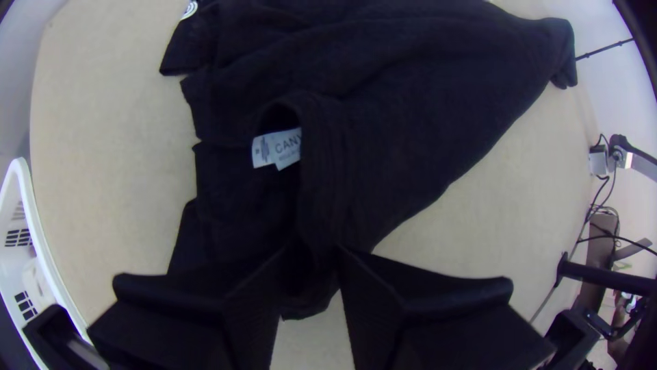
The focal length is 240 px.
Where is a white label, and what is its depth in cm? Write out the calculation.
Pixel: (277, 145)
Edge pixels: (274, 132), (281, 169)
Span in the image = √((281 - 274)² + (169 - 132)²) = 38 px
True span ≈ 2.0 cm
Distance from the camera = focal length · true span / span in the image = 240 · 2.0 / 38 = 12.6 cm
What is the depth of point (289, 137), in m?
0.123
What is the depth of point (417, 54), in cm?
14.7
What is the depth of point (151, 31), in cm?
13.5
